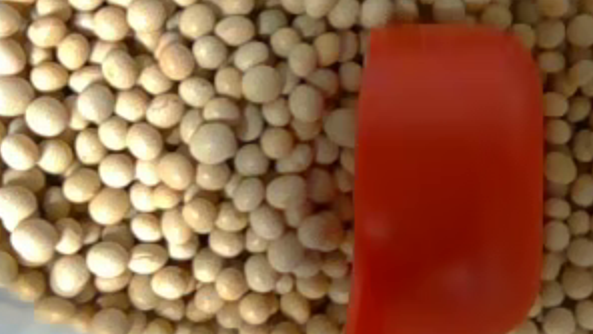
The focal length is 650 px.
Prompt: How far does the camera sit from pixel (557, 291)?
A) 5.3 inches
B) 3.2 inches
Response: A)

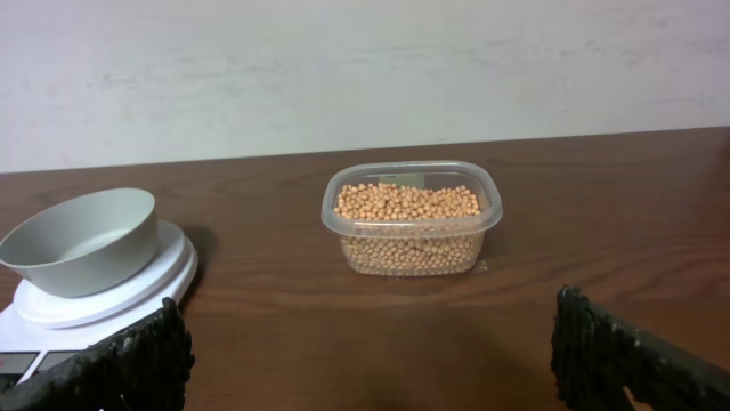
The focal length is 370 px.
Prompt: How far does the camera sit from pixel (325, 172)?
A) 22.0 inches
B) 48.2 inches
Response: A)

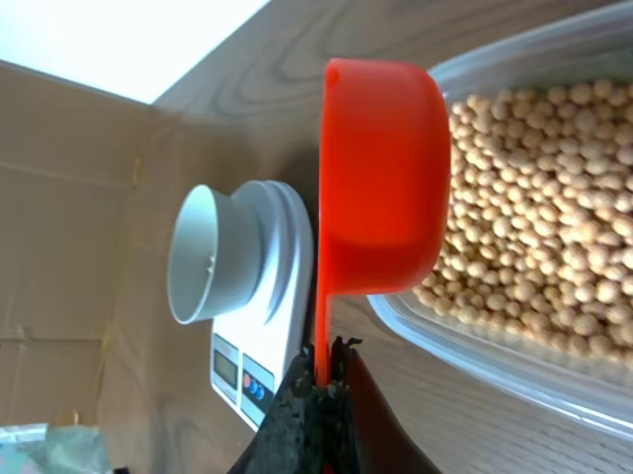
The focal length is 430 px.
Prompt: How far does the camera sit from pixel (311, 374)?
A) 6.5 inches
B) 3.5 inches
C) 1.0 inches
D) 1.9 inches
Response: B)

